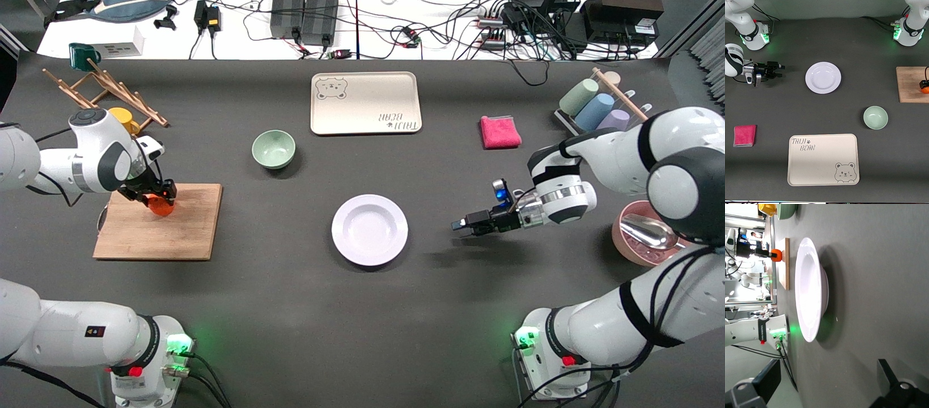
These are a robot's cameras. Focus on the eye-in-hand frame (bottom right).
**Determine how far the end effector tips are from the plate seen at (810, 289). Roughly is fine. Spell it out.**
twenty-six centimetres

